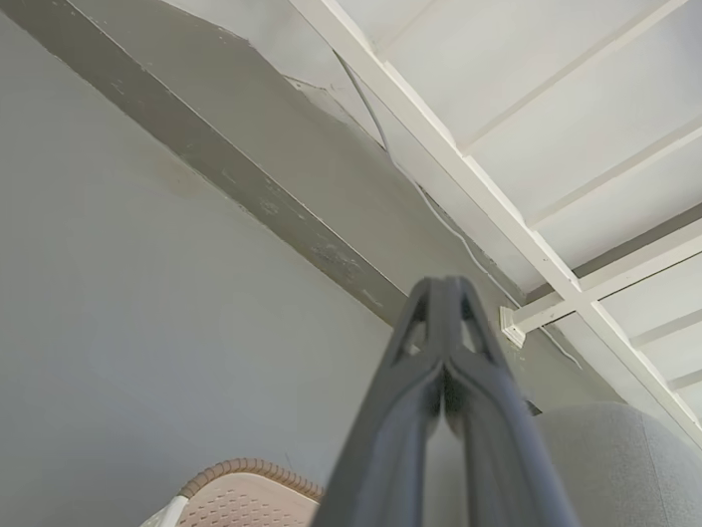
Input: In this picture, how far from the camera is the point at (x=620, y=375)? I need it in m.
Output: 1.205
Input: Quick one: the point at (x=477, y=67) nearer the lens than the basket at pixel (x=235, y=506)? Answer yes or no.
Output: No
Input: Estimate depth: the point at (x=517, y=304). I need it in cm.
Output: 104.4
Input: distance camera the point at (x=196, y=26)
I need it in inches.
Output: 29.1
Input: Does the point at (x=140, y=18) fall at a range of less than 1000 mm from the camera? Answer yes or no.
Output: Yes
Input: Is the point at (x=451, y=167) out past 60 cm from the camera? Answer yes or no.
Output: Yes
